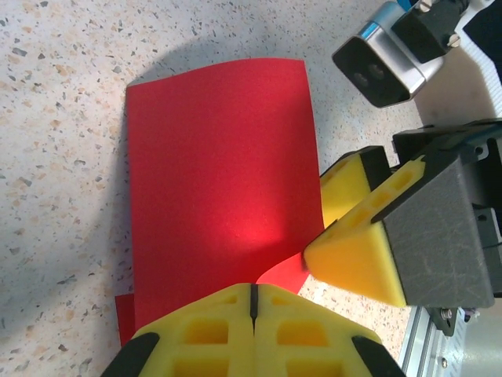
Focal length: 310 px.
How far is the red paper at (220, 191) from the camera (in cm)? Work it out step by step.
Real size ≈ 8.9 cm
Edges: (132, 199), (318, 183)
Size in pixels = √((318 − 132)² + (199 − 183)²) = 187 px
Depth = focal length × real size / size in pixels = 310 × 8.9 / 187 = 14.8 cm
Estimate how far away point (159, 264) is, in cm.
13.2
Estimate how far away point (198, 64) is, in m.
0.190
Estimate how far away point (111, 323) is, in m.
0.134
